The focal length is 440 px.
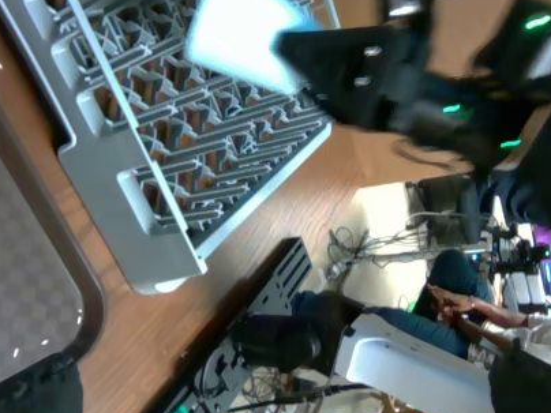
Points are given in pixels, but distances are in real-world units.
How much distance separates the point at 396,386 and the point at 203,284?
0.246m

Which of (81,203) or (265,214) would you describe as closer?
(81,203)

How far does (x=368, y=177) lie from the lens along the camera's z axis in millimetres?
989

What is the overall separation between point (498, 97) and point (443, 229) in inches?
124.11

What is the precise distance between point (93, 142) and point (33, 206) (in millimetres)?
74

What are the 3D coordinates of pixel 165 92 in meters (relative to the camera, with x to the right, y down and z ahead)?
(-0.122, -0.127, 0.496)

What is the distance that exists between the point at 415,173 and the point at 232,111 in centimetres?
50.6

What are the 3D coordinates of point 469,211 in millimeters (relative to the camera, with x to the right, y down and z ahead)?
(1409, 41, 3179)

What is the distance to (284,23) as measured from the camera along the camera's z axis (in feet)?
1.019

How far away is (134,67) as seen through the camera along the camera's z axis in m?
0.461

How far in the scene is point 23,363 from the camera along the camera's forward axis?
35.3cm

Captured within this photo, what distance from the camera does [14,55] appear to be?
37.9 cm

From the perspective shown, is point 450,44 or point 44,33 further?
point 450,44

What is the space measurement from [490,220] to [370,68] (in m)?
3.144

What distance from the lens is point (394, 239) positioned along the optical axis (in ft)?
10.330

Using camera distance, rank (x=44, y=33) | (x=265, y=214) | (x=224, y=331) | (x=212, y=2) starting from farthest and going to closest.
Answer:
(x=265, y=214) > (x=224, y=331) > (x=44, y=33) > (x=212, y=2)

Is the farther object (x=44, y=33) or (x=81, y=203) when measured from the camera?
(x=81, y=203)

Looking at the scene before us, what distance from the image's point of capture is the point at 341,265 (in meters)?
2.615

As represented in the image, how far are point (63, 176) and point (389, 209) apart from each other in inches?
121.37

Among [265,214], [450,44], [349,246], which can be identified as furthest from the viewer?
[349,246]

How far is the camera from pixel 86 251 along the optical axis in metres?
0.415

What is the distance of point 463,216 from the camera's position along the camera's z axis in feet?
10.530

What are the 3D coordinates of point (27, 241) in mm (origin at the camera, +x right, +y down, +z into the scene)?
(-205, 29, 367)
